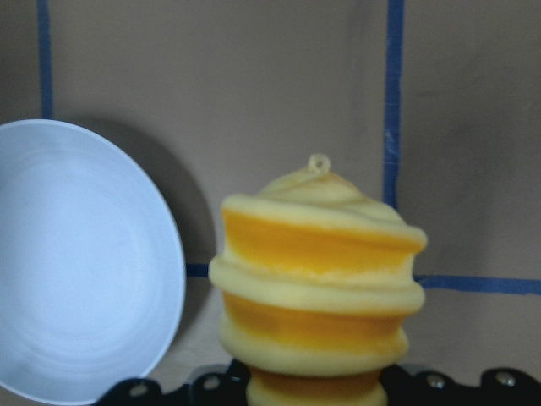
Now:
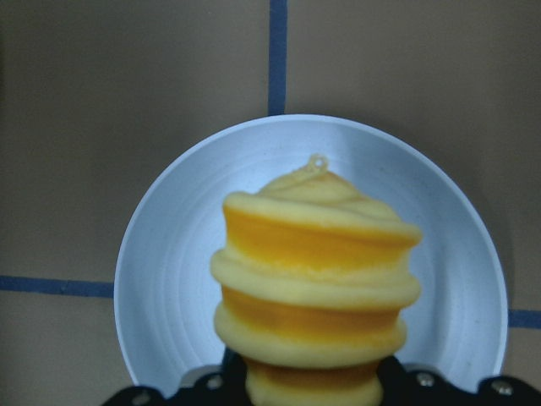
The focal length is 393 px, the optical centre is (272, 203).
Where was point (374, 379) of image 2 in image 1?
on the gripper
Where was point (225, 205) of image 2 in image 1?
moved
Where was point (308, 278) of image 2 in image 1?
moved
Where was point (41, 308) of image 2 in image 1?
out of view
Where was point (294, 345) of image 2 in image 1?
moved
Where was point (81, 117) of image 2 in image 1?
out of view
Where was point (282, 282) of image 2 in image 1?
moved
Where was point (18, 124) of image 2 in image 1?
out of view
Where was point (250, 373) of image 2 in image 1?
on the gripper
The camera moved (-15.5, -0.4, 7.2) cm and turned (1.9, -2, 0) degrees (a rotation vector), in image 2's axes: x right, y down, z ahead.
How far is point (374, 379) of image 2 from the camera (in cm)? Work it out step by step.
In image 1: it moves with the camera, so can't triangulate
Estimated depth ≈ 10.8 cm
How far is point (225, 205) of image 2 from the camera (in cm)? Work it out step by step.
In image 1: it moved, so can't triangulate
Estimated depth ≈ 10.9 cm
